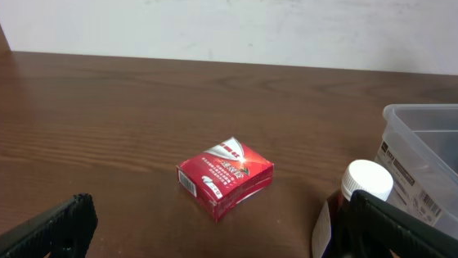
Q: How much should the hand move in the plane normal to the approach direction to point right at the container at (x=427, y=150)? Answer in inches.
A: right by 7.1, down by 2.2
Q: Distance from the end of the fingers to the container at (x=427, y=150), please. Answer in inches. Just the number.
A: 8.8
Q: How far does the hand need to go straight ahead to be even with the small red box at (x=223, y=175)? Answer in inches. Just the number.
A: 5.9
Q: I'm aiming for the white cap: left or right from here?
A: right
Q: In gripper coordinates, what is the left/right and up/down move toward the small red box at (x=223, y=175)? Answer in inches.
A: right by 0.4, down by 4.4
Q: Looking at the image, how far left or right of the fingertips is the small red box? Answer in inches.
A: right by 0.4
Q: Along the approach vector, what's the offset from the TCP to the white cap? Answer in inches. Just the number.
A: 2.9
